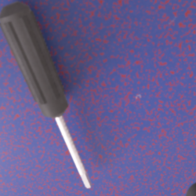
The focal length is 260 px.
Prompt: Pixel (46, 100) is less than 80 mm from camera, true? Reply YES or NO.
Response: NO

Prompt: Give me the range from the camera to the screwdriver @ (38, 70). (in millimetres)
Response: Around 101 mm.

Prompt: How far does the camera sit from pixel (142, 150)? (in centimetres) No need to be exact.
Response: 14 cm or so.

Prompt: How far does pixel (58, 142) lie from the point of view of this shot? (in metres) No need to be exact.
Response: The depth is 0.13 m.

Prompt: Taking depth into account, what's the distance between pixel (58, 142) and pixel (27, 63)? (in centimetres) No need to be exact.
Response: My estimate is 5 cm.

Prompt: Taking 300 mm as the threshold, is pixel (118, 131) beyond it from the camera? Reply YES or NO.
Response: NO

